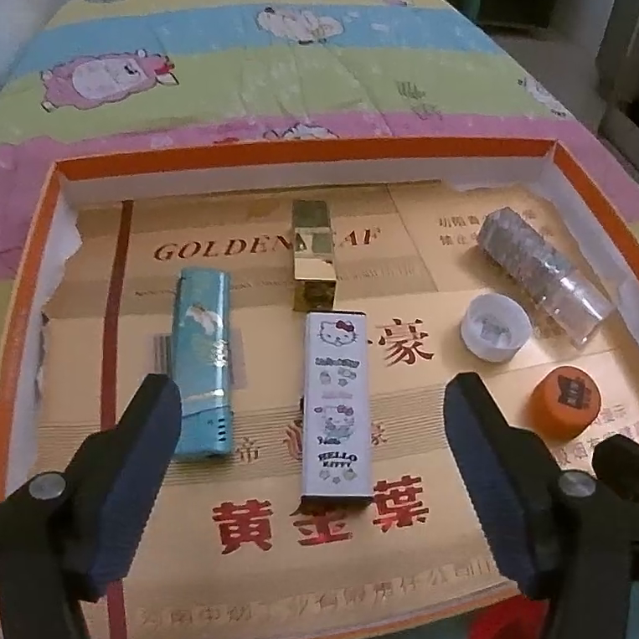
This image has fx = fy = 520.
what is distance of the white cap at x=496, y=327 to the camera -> 21.2 centimeters from the camera.
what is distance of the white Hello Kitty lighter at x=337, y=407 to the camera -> 18.0 centimeters from the camera.
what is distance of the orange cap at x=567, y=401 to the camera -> 18.6 centimeters from the camera.
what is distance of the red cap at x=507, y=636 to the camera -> 12.3 centimeters from the camera.
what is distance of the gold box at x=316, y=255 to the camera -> 22.2 centimeters from the camera.
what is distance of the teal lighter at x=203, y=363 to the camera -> 18.5 centimeters from the camera.
